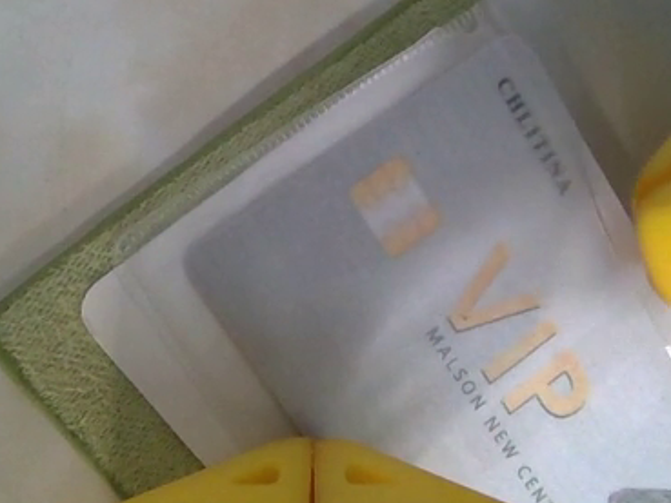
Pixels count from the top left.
Could you estimate how far pixel (417,300) is from the camera?

9.7 centimetres

is the camera less than 19 centimetres away from pixel (444,244)
Answer yes or no.

yes

dist pixel (411,167) to pixel (399,287)?

1.6 centimetres

Please report the distance between the lens and pixel (93,202).

8.6 centimetres

For the log: distance between pixel (444,244) and pixel (93,202)?

4.6 centimetres

What distance is pixel (475,260) from the camera at?

9.9 centimetres

what depth is pixel (411,167) at

9.7 centimetres

